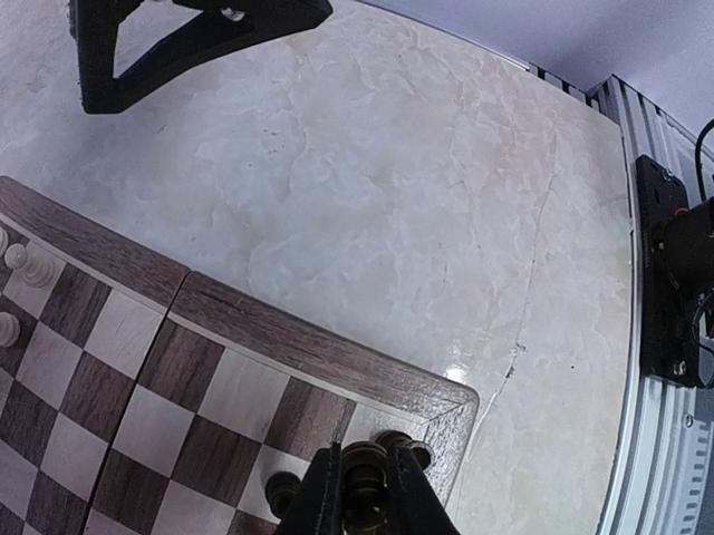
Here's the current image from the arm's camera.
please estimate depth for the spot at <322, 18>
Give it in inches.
About 3.4 inches.
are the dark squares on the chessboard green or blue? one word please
brown
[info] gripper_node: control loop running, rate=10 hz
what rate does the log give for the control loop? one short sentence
the control loop rate is 10 hz.
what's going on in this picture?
a robot gripper is over the corner of a checkered wooden chessboard with a few light and dark pieces on it, on a pale marbled surface.
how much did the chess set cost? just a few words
can't tell from a photo
